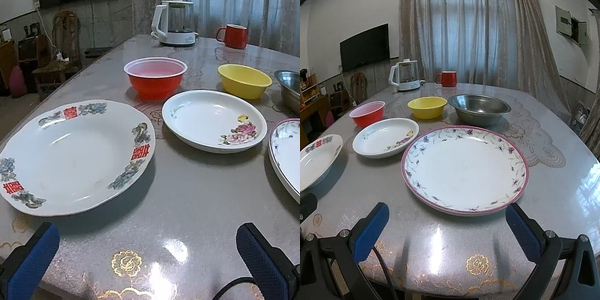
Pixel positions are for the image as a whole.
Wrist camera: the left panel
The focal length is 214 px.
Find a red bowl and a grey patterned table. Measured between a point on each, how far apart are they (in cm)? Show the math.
Red bowl: at (155, 82), depth ≈ 33.4 cm
Grey patterned table: at (183, 196), depth ≈ 22.1 cm
Gap across the image ≈ 16.8 cm
Depth gap = 33.4 - 22.1 = 11.3 cm
Total distance = sqrt(gap across the image^2 + depth gap^2) = sqrt(16.8^2 + 11.3^2) = 20.2 cm
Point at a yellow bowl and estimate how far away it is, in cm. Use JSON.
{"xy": [244, 86], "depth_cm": 34.5}
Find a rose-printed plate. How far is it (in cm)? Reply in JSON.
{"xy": [213, 121], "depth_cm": 30.9}
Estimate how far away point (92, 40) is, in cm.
200.7
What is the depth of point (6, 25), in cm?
198.2
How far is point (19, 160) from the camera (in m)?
0.232
